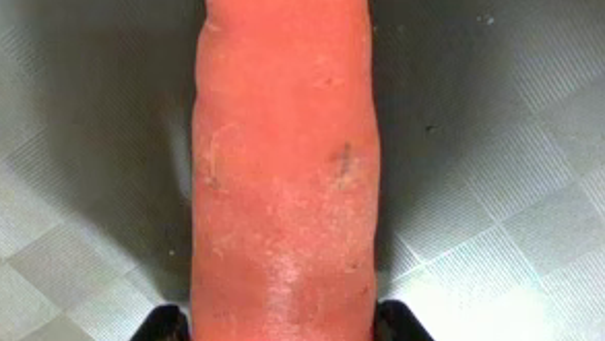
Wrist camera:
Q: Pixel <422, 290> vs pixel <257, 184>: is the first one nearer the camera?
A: no
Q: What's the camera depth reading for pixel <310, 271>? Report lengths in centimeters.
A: 7.8
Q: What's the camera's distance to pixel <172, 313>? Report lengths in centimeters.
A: 8.9
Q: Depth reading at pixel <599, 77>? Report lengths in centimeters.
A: 8.4
